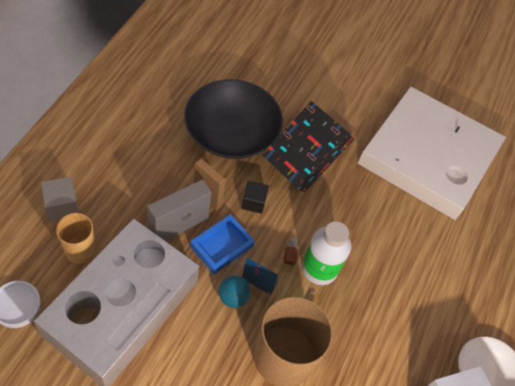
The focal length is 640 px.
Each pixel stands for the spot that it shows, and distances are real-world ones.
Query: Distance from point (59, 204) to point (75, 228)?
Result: Roughly 4.0 centimetres.
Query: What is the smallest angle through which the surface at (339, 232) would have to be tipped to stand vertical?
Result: Roughly 90°.
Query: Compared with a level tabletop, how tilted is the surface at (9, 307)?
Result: Roughly 0°.
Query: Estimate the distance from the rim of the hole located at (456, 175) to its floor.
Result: Roughly 0.9 centimetres.
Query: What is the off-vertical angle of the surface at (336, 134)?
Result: Roughly 56°.
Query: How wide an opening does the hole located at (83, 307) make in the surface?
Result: Roughly 4.4 centimetres.
